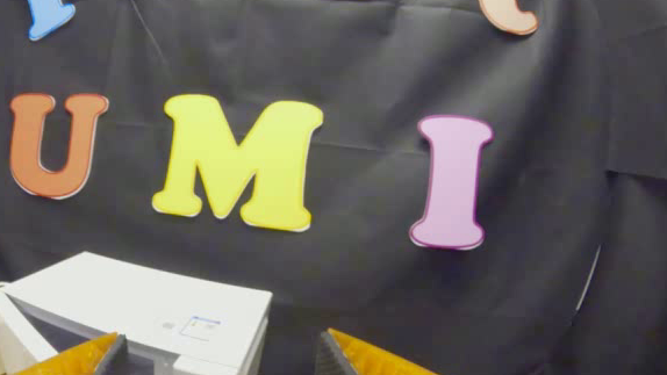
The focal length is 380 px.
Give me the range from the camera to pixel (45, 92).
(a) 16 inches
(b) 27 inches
(b) 27 inches

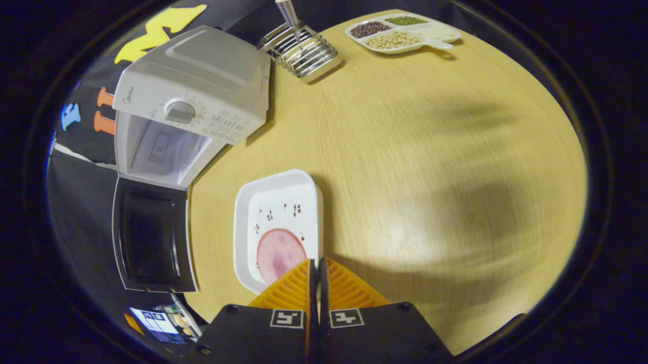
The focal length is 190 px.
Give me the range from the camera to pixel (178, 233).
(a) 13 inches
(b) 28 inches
(a) 13 inches

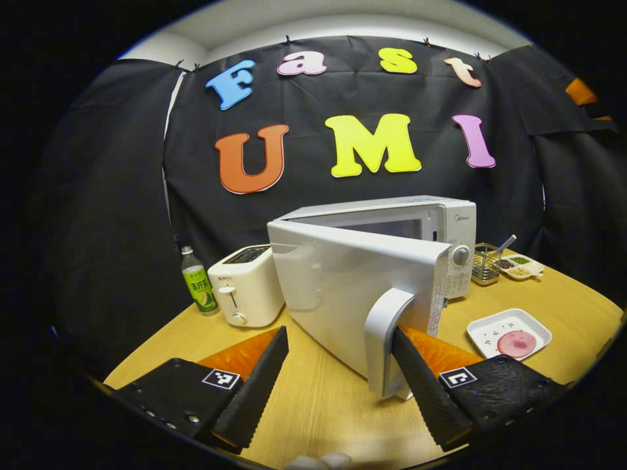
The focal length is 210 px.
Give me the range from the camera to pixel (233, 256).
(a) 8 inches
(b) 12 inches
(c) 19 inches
(c) 19 inches

